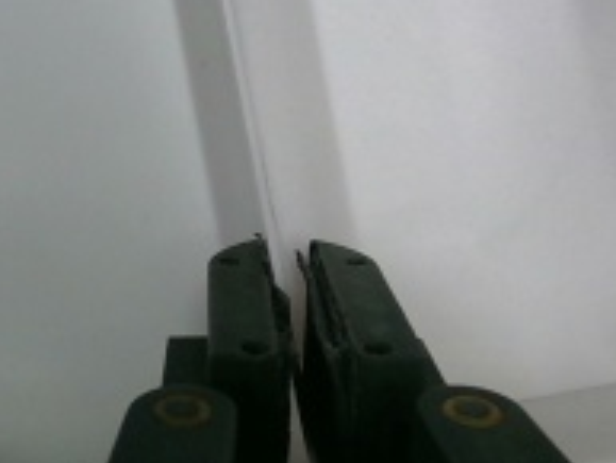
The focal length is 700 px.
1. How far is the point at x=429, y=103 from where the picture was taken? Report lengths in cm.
15.0
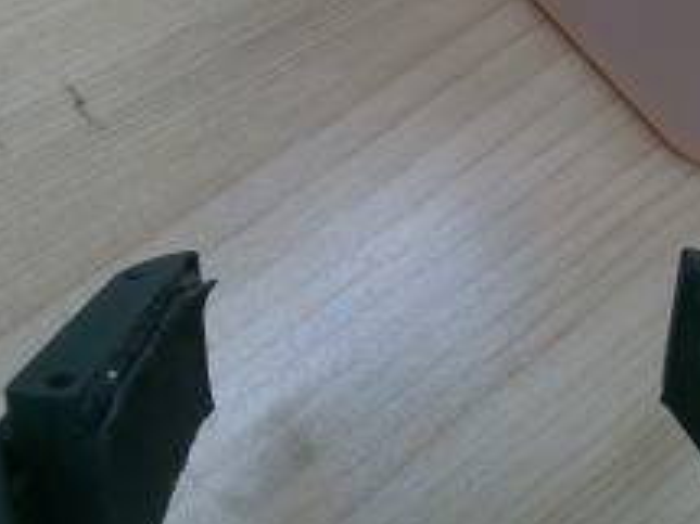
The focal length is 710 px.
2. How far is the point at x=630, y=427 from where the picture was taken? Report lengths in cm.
14.7
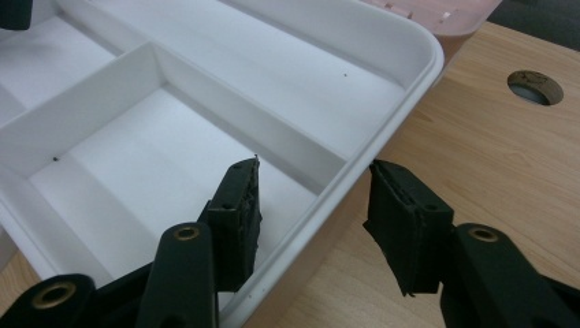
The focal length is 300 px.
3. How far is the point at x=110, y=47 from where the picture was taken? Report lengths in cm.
19.4
